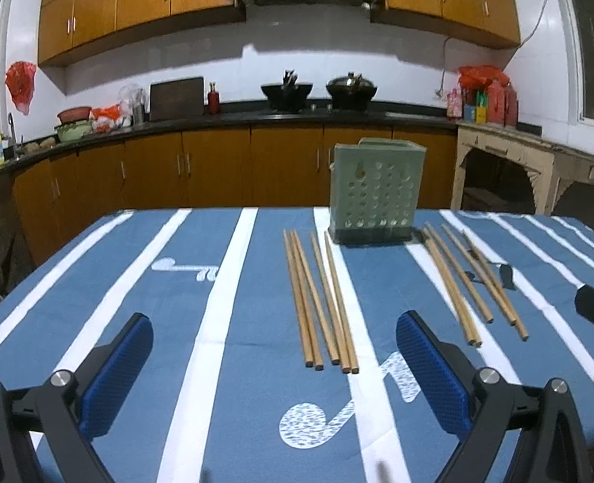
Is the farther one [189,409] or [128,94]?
[128,94]

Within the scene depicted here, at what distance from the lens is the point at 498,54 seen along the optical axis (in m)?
1.61

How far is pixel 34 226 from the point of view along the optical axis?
109.0 cm

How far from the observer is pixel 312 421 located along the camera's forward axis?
18.1cm

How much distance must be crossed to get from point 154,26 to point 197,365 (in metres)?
2.11

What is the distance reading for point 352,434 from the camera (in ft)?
0.56

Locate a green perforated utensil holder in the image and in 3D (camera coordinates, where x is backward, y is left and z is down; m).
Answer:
[376,194], at (-0.402, -0.114, -0.066)

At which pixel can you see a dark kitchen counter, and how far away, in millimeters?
(230, 116), 1576 millimeters

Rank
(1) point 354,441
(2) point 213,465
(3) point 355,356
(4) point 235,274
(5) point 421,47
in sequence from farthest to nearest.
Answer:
(5) point 421,47
(4) point 235,274
(3) point 355,356
(1) point 354,441
(2) point 213,465

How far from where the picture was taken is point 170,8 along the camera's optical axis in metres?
1.25

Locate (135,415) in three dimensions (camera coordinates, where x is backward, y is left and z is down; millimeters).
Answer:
(-168, 119, 134)

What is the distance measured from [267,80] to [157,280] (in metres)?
1.89

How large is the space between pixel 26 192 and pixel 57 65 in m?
1.43

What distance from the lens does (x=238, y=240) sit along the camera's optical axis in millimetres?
441

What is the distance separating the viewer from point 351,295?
0.32 m

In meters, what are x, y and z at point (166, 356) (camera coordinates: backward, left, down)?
(-0.228, 0.114, 0.103)

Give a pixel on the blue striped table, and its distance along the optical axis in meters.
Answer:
(134,286), 0.321 meters

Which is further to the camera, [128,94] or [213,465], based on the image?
[128,94]

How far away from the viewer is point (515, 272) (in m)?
0.35

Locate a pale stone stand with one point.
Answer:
(540,171)

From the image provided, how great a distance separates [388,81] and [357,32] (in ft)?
1.41
